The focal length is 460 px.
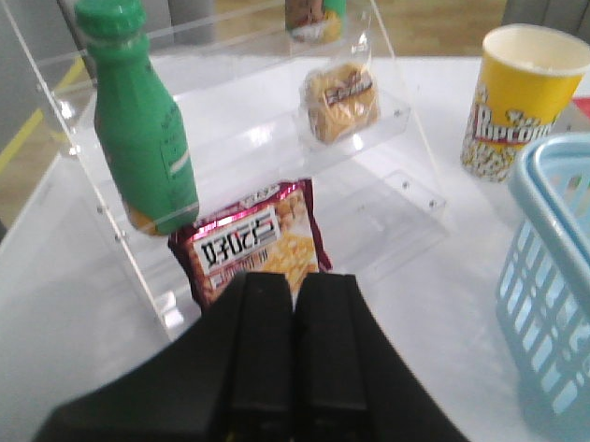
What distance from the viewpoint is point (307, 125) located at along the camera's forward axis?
20.49 inches

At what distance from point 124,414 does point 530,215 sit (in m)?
0.332

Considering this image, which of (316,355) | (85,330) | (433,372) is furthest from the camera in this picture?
(85,330)

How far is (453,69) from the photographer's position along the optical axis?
2.723 feet

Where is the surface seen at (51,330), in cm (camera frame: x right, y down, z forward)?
(-24.3, 10.9, 46.9)

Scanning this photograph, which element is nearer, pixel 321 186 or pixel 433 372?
pixel 433 372

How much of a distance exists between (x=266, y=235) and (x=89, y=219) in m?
0.279

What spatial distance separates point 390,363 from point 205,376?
33 millimetres

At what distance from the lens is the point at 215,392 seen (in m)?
0.070

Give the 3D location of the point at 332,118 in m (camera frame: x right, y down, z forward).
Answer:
(0.039, -0.108, 0.476)

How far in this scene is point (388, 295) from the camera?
19.47 inches

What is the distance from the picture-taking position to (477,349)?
452 millimetres

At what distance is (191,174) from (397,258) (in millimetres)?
260

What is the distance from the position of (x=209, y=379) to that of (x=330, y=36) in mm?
470

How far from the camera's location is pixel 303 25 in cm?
47.2

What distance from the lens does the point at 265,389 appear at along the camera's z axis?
0.076m

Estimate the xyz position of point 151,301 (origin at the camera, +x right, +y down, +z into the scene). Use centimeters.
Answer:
(-12.0, 6.7, 39.0)

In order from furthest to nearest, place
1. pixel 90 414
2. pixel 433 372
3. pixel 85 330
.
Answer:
pixel 85 330
pixel 433 372
pixel 90 414

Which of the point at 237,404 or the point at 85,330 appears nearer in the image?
the point at 237,404

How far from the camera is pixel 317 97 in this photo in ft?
1.545

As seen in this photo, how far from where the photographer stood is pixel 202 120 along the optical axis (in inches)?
28.39

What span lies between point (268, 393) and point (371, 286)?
1.440 ft

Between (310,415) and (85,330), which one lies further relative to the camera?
(85,330)
